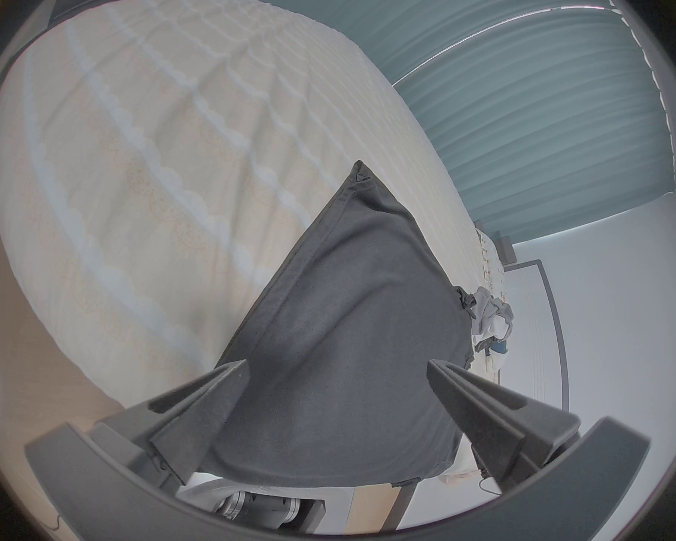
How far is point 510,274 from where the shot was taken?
127.8 centimetres

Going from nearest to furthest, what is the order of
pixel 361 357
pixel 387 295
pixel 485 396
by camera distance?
1. pixel 485 396
2. pixel 361 357
3. pixel 387 295

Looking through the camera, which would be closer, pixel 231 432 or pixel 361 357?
pixel 231 432

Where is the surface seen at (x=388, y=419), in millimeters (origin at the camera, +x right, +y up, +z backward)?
(63, -183, -200)

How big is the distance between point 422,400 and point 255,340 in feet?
0.917

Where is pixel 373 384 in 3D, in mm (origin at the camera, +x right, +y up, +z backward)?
(40, -126, -196)

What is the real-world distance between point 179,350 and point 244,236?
9.4 cm

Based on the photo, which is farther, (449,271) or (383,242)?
(449,271)

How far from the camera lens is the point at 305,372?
0.147 m

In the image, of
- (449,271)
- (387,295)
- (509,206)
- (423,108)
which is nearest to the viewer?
(387,295)

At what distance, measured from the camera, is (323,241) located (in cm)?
19.0

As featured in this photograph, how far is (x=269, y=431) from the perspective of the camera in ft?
0.378

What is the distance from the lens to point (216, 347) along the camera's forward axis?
0.112 meters

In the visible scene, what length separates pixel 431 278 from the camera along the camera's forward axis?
36.8cm

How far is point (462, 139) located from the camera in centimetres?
111.5

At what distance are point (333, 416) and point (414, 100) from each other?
1.721 m

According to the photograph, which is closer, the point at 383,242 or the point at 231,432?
the point at 231,432

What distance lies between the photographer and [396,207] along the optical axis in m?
0.299

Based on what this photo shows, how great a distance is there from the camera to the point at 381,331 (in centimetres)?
22.5

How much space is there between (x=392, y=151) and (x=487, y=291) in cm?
72.3

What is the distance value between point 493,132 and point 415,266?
1524 millimetres

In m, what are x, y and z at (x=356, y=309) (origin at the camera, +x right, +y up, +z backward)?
(0.020, -0.042, -0.205)

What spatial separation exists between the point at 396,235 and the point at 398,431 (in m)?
0.286
